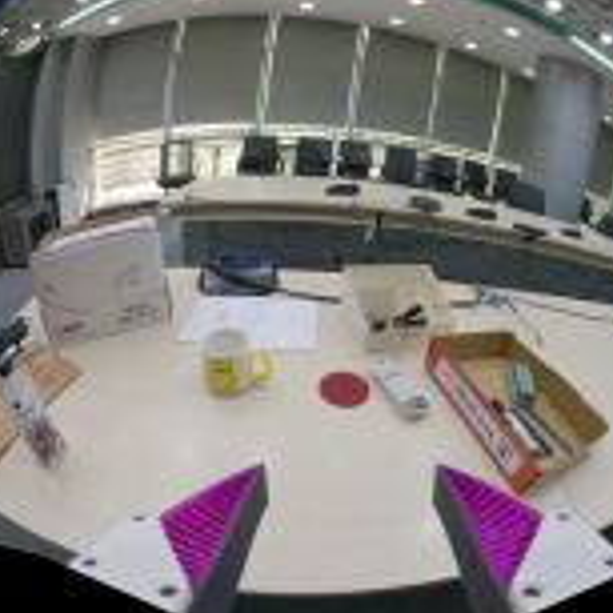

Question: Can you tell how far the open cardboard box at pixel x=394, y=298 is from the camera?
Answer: 0.772 m

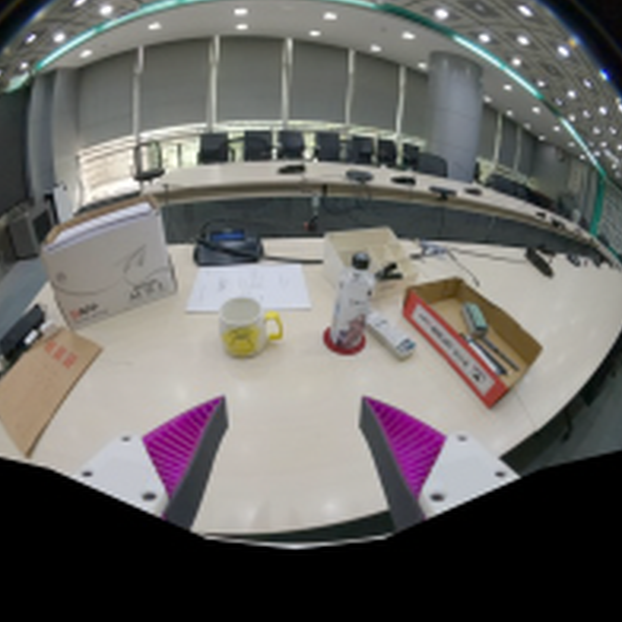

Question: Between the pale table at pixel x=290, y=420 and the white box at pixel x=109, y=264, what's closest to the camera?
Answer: The pale table

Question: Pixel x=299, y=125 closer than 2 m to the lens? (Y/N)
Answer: N

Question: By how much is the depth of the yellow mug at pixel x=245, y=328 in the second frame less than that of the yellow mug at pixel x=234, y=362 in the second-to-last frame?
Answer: 0.074 m

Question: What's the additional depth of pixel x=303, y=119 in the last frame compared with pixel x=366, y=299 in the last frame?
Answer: 3.926 m

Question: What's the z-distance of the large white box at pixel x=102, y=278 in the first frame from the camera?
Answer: 0.641 m

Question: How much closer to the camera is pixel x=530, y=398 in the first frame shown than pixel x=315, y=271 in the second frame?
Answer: 0.237 m

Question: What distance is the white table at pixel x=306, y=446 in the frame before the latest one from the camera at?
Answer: 0.495 m

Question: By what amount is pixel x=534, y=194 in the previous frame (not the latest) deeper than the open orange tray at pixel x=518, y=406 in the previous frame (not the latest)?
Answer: 2.494 m

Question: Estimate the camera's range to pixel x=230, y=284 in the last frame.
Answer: 0.705 m

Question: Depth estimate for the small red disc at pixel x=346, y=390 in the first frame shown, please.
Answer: 0.604 m

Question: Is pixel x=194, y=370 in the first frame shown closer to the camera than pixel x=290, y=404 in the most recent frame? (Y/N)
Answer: N

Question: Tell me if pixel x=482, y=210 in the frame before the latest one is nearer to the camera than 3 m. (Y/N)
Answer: Y

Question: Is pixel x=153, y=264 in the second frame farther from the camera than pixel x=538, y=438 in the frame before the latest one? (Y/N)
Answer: Y

